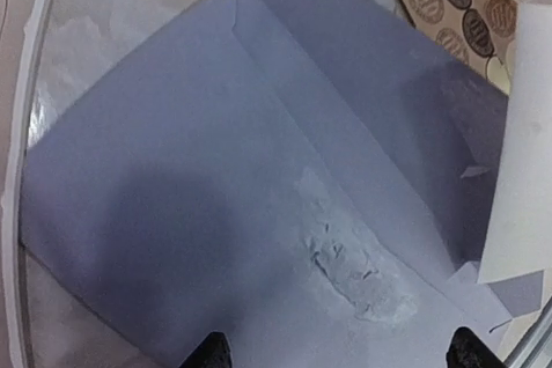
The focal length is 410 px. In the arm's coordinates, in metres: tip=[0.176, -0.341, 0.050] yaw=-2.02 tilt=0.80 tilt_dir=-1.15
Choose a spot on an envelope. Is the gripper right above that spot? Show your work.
Envelope: at (194, 147)
Where the gripper would land: (269, 312)
Gap right in the picture ≈ -0.024 m
Gap up in the picture ≈ 0.055 m
Picture right, in the arm's axes = (cos(yaw), sin(yaw)) = (cos(-2.02), sin(-2.02)) = (-0.434, -0.901)
Picture up, in the arm's axes = (-sin(yaw), cos(yaw)) = (0.901, -0.434)
Move = gap right × picture right + gap up × picture up = -0.024 × (-0.434, -0.901) + 0.055 × (0.901, -0.434) = (0.060, -0.002) m
New position = tip + move = (0.176, -0.341) + (0.060, -0.002) = (0.236, -0.343) m
Length of the move = √(0.060² + (-0.002)²) = 0.060 m
Lined up (within 0.02 m)? 0.060 ≥ 0.02, so no
